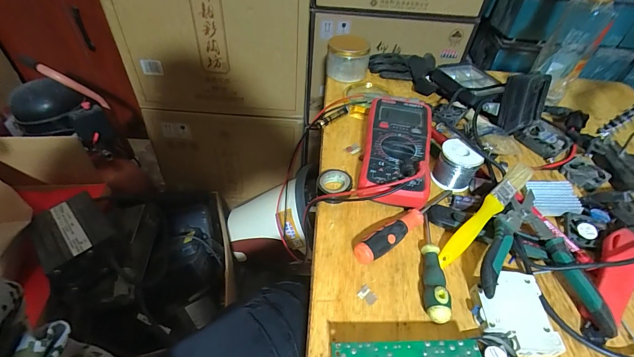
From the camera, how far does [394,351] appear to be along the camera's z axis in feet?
0.872

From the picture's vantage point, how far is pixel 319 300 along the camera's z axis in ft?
1.058

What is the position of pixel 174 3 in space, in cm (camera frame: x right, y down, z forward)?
(-25.0, -30.5, 56.2)

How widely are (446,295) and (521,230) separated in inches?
5.68

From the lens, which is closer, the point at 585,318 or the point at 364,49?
the point at 585,318

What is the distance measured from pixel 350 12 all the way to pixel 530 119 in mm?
410

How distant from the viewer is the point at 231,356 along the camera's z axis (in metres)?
0.335

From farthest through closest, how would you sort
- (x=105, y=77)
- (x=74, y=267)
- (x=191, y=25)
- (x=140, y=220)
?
1. (x=105, y=77)
2. (x=140, y=220)
3. (x=191, y=25)
4. (x=74, y=267)

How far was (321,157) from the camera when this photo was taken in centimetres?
48.0

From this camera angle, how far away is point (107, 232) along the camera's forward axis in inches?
21.33

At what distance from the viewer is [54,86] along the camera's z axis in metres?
0.839

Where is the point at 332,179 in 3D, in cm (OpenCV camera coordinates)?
(2.1, 0.1, 43.5)

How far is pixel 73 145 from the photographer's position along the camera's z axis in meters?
0.675

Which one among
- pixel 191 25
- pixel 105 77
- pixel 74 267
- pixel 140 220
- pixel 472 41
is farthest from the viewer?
pixel 105 77

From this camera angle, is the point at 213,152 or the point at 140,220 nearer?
the point at 140,220

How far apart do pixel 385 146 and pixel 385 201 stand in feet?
0.256

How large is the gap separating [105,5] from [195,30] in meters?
0.154

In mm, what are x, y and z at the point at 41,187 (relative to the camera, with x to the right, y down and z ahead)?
(-620, 21, 725)

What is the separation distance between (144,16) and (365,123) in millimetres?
441

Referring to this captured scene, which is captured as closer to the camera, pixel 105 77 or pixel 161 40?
pixel 161 40

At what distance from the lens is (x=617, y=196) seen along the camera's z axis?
15.84 inches

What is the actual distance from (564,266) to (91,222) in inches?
27.34

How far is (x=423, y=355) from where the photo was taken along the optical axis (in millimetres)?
265
